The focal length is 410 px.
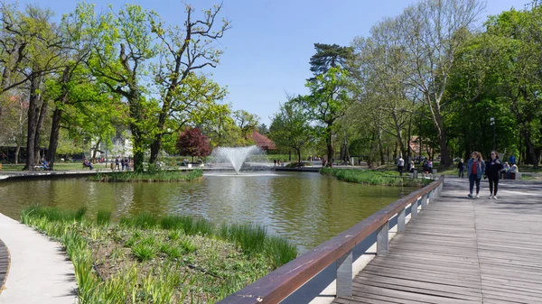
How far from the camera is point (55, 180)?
3203 centimetres

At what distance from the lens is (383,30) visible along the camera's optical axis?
123ft

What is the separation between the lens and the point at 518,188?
2177 cm

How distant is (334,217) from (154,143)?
77.6 ft

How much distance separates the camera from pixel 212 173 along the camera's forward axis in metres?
45.4

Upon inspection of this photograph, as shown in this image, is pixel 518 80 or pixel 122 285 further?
pixel 518 80

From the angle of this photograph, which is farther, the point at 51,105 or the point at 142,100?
the point at 51,105

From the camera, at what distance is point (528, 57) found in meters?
32.3

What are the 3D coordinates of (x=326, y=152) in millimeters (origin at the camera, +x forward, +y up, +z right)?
(74312, 0, 9957)

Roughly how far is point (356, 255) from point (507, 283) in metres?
3.38

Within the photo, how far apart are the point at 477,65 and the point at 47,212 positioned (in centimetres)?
3514

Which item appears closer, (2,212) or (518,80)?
(2,212)

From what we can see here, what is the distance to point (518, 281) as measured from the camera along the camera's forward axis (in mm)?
5215

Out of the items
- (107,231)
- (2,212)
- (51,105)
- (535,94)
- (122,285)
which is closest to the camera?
(122,285)

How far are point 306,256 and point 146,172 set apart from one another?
31495 mm

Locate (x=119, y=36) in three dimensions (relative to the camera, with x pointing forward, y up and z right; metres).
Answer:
(33.59, 9.37, -12.26)

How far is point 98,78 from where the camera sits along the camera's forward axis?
1417 inches

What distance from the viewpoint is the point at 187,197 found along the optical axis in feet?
70.1

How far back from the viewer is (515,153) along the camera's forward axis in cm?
5478

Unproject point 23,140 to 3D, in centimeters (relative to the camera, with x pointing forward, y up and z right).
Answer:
(5766, 163, -3448)

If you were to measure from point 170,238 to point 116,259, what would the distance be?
6.98ft

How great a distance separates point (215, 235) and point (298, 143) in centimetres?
5330

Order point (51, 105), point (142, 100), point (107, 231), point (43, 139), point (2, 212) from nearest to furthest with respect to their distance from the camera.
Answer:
point (107, 231) < point (2, 212) < point (142, 100) < point (51, 105) < point (43, 139)
